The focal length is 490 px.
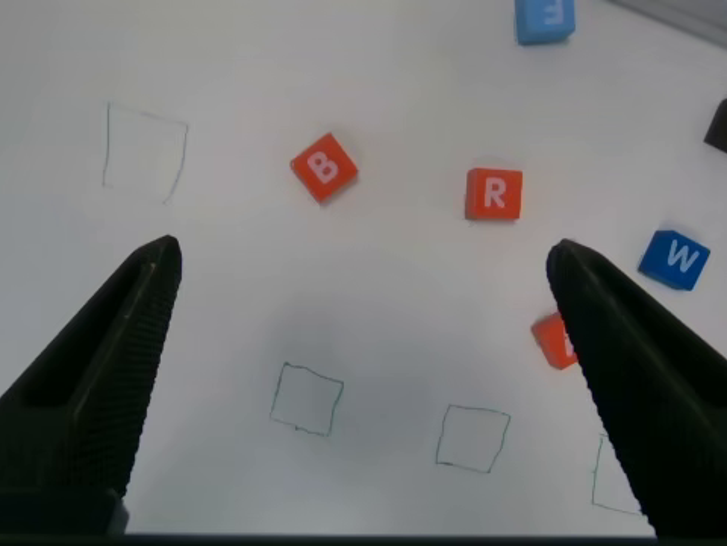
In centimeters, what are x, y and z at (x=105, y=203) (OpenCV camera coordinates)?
(-15.6, -4.2, 28.2)

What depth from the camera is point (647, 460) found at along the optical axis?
0.09 metres

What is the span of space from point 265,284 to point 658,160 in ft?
0.88

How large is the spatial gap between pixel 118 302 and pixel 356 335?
0.728 feet

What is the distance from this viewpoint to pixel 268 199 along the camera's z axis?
298 millimetres

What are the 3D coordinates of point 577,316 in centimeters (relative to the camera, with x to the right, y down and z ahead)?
(4.7, 1.0, 11.3)

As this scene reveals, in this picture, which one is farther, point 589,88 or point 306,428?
point 589,88

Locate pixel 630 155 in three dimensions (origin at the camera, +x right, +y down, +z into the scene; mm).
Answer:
(174, -77, 333)

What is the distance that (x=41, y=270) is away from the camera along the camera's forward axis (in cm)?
27.8

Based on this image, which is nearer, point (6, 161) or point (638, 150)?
point (6, 161)

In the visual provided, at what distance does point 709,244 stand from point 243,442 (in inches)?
13.10

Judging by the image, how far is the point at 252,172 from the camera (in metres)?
0.30

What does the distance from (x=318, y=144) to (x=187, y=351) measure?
5.83 inches

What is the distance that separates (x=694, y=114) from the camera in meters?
0.34

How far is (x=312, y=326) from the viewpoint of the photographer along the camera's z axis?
11.99 inches

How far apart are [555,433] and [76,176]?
0.34 meters

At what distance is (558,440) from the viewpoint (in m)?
0.33

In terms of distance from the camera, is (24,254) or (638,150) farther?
(638,150)

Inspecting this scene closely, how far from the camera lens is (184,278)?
0.29m

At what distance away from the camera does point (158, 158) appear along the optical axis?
287mm

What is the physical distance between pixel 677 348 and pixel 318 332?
231mm
